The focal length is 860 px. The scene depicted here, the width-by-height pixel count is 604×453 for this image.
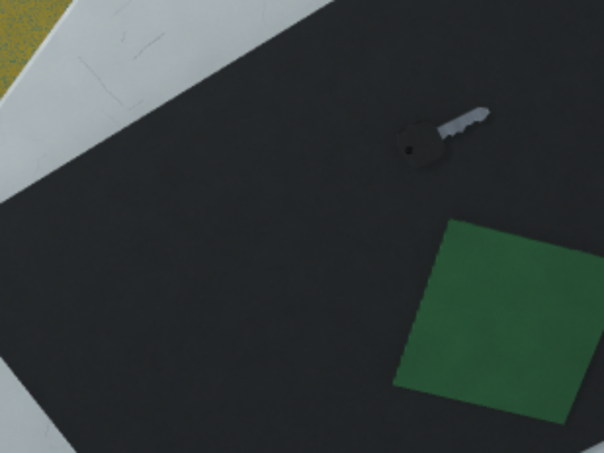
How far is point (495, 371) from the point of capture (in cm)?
42.0

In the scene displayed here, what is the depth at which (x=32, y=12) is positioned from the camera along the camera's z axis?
3.523 ft

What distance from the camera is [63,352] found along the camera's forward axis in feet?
1.347

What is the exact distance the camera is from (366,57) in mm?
367

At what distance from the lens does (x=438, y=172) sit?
38.6 centimetres

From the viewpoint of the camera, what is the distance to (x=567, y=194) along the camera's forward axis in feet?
1.287

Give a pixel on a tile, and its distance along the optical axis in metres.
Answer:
(509, 321), 0.411 metres

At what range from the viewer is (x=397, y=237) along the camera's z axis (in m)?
0.396

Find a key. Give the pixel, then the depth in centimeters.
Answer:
(432, 137), 37.7 centimeters

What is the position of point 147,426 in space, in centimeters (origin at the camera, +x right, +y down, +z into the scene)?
(-7.6, 9.8, 42.6)

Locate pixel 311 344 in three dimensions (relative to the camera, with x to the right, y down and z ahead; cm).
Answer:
(0.4, 5.6, 41.4)

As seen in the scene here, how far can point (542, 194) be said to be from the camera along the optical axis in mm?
392
